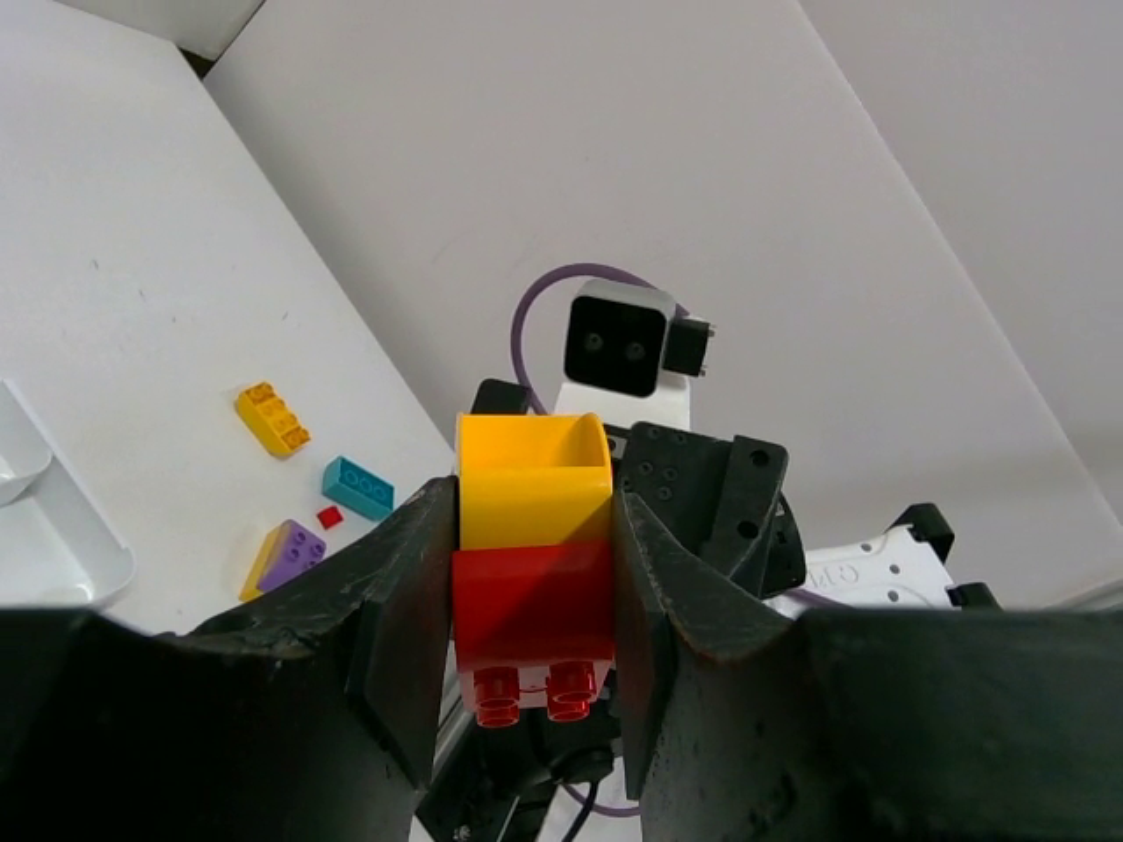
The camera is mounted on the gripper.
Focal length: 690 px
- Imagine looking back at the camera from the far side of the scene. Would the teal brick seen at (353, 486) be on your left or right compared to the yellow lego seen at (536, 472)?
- Right
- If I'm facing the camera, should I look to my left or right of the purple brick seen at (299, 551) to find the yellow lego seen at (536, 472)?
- Left
